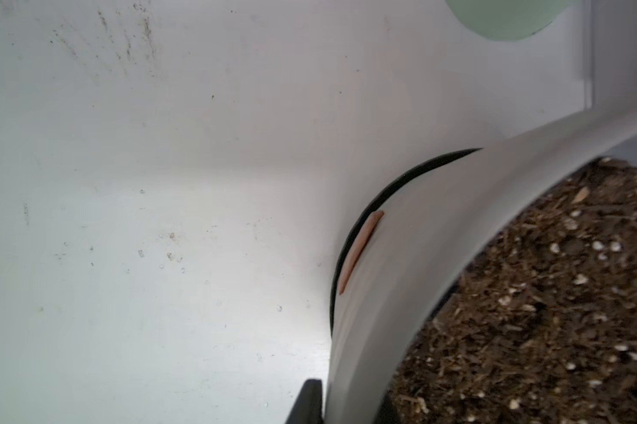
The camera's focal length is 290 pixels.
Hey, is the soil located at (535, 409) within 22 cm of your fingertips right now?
yes
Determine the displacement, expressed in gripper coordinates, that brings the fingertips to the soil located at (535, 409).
10.3 cm right; 6.6 cm down; 3.6 cm forward
